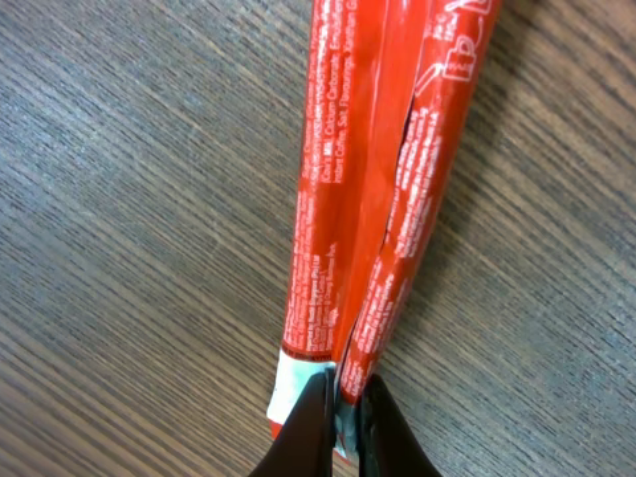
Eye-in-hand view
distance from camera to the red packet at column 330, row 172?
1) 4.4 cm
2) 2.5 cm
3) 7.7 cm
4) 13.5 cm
3)
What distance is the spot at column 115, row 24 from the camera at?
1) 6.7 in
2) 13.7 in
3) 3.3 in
3)
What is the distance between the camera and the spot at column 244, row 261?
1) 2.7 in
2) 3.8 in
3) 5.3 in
2)
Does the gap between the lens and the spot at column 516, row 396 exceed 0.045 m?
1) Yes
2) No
1)
